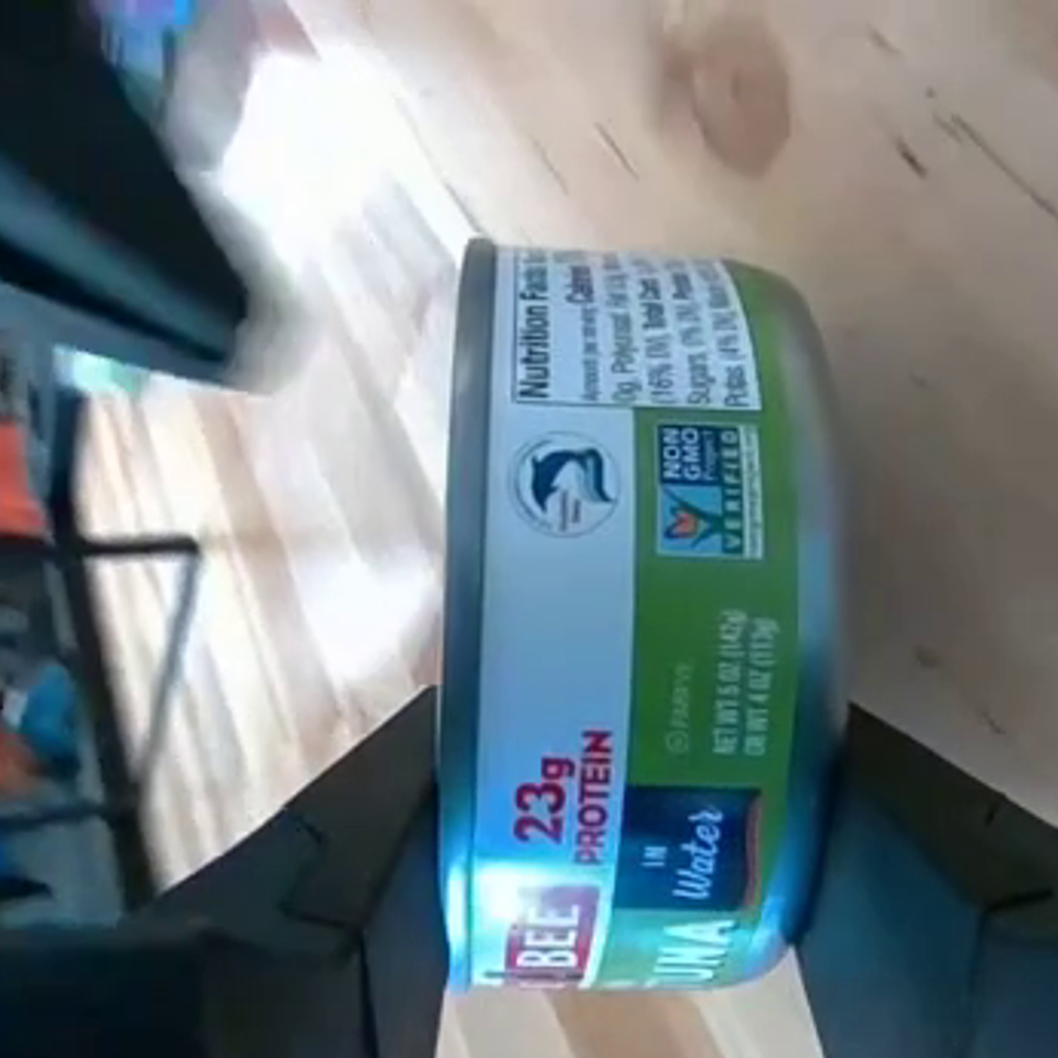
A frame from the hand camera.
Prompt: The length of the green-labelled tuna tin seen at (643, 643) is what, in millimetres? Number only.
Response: 69

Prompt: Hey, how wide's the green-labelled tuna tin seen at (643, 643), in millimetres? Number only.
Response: 31

